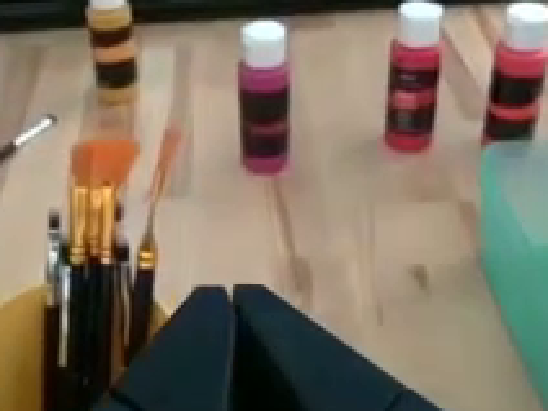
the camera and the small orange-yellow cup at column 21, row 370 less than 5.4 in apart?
Nope.
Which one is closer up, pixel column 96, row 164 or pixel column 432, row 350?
Pixel column 96, row 164.
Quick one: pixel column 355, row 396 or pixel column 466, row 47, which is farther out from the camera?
Pixel column 466, row 47.
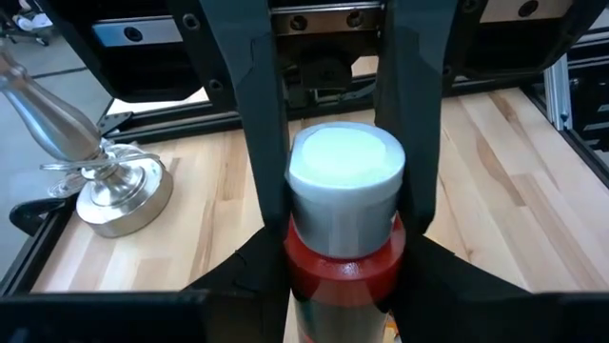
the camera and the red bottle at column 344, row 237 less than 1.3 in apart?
Nope.
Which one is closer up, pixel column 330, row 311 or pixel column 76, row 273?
Pixel column 330, row 311.
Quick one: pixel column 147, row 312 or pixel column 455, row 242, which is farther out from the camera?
Pixel column 455, row 242.
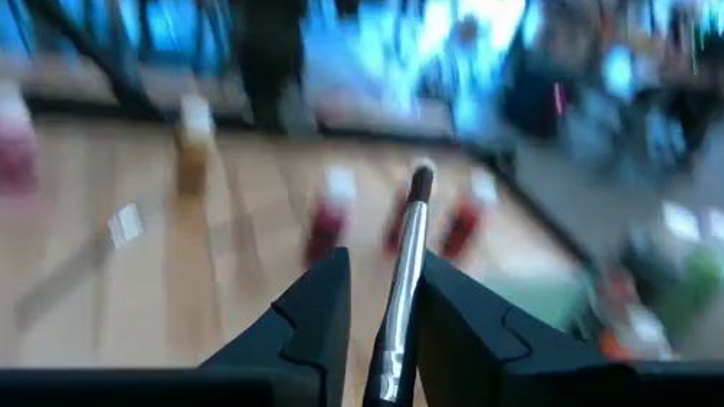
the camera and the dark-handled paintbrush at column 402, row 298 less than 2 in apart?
Nope.
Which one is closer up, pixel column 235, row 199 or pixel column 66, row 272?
Pixel column 66, row 272.
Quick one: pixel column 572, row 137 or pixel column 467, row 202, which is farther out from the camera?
Pixel column 572, row 137.
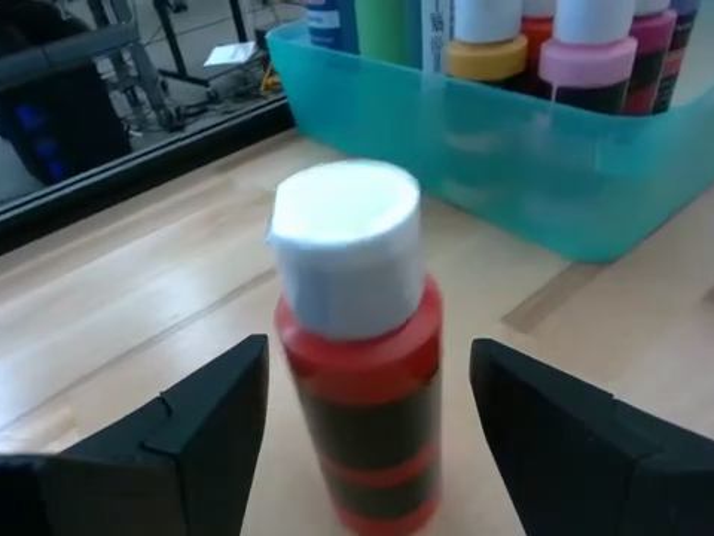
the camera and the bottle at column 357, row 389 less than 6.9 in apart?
Yep.
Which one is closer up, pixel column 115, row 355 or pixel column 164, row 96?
Pixel column 115, row 355.
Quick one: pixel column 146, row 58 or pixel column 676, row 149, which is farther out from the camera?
Pixel column 146, row 58.
